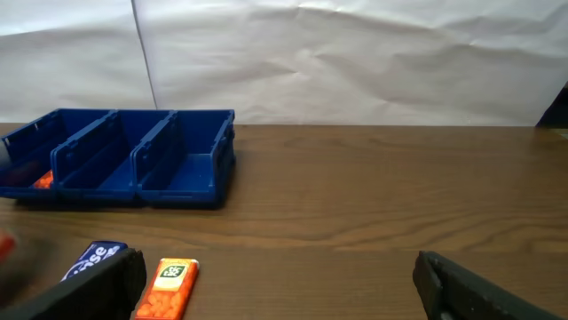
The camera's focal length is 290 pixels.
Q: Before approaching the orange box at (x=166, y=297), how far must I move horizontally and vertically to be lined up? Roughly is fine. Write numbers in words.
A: eleven centimetres left, fifteen centimetres down
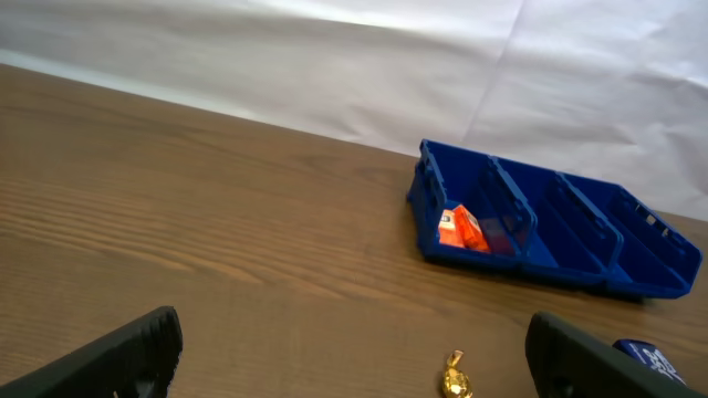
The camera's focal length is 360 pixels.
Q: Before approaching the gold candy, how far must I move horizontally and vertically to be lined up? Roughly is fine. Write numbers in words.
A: seven centimetres right, seventeen centimetres down
